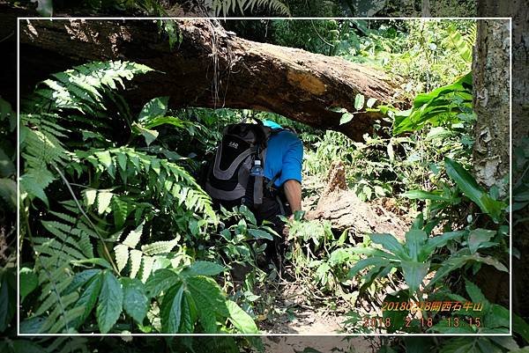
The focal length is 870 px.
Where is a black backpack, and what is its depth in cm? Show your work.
Position in the image: (238, 165)
Edge pixels: (226, 206), (256, 119)
Apparent span = sqrt((256 - 226)^2 + (206 - 119)^2) = 92 px
Actual span ≈ 47.2 cm
Depth = focal length * actual span / apparent span = 870 * 47.2 / 92 = 446.3 cm
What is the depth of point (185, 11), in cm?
525.2
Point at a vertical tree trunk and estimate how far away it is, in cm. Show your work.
Position in the image: (492, 104)
Edge pixels: (492, 19), (492, 185)
Apparent span = 185 - 19 = 166 px
Actual span ≈ 82.4 cm
Depth = focal length * actual span / apparent span = 870 * 82.4 / 166 = 431.9 cm
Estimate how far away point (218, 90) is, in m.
5.415
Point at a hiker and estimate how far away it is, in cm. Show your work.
Position in the image: (258, 172)
Edge pixels: (244, 123), (281, 253)
Apparent span = sqrt((281 - 244)^2 + (253 - 123)^2) = 135 px
Actual span ≈ 68.6 cm
Depth = focal length * actual span / apparent span = 870 * 68.6 / 135 = 442.1 cm
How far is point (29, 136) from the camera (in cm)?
392.4
